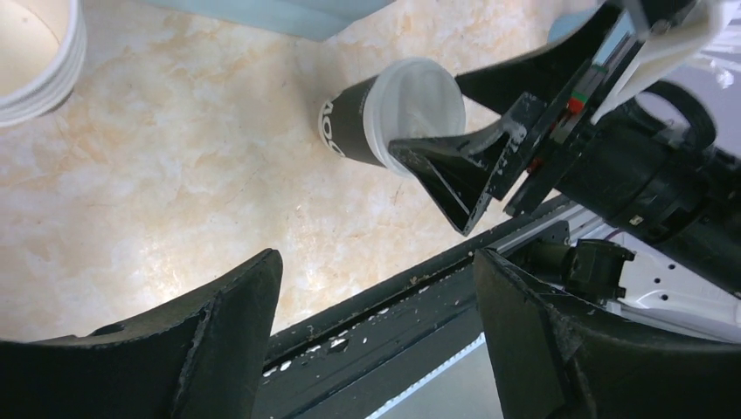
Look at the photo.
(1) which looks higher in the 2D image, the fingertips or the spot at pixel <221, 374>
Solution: The fingertips.
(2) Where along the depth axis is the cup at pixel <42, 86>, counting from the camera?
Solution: 141 millimetres.
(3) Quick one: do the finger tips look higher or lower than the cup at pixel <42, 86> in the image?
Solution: Lower.
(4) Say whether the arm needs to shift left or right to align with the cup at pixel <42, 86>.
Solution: Left.
